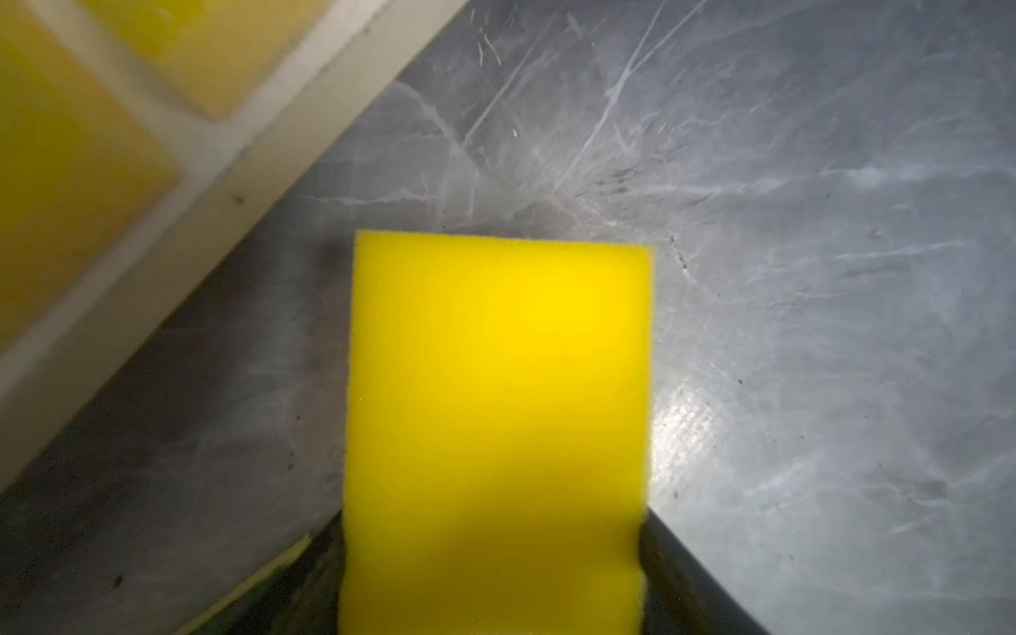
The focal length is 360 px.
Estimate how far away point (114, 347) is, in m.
0.075
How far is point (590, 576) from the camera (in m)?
0.078
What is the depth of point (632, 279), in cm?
8.3
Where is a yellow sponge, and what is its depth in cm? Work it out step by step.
Pixel: (497, 411)
Opposite edges: (347, 432), (647, 443)
Apparent size = sqrt((647 - 347)**2 + (443 - 432)**2) = 300 px
Actual size ~ 6.7 cm
Depth = focal length * actual size / apparent size = 360 * 6.7 / 300 = 8.0 cm
